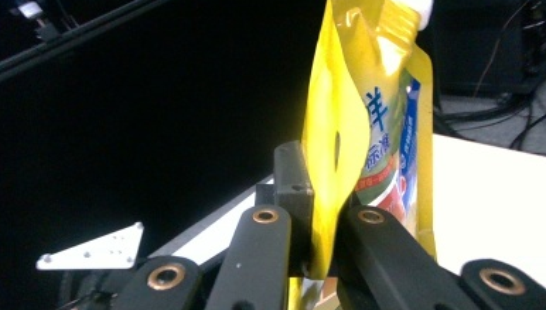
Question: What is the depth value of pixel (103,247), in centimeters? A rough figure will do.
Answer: approximately 29cm

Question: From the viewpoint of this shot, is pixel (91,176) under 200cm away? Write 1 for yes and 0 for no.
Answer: 1

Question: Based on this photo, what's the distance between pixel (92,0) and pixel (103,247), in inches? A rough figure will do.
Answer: approximately 38in

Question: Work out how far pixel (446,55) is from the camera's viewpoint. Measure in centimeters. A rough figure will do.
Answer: approximately 150cm

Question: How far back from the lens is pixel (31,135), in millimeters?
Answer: approximately 832mm

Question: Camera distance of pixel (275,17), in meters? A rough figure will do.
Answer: approximately 1.04m

